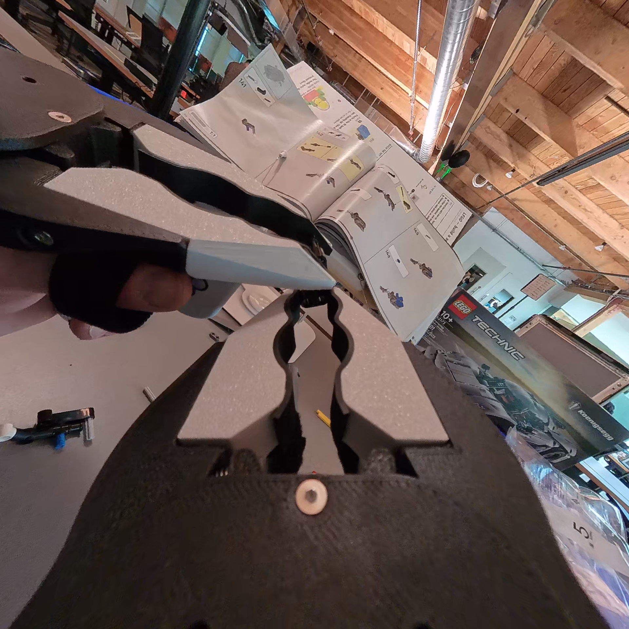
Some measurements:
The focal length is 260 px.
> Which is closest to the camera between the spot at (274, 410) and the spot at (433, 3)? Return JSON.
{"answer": "spot at (274, 410)"}
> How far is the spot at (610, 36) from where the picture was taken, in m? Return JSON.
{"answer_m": 2.29}
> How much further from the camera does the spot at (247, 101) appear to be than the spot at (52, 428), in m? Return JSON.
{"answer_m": 0.24}
